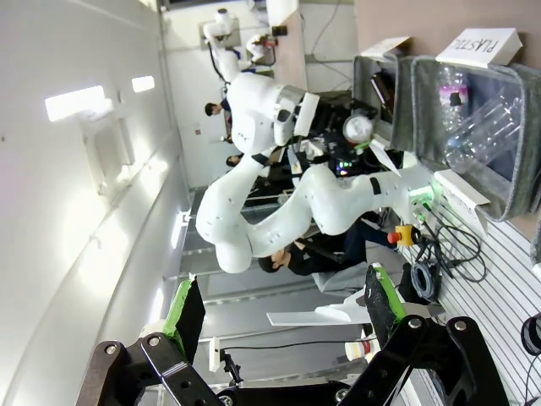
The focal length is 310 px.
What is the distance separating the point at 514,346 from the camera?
0.436 metres
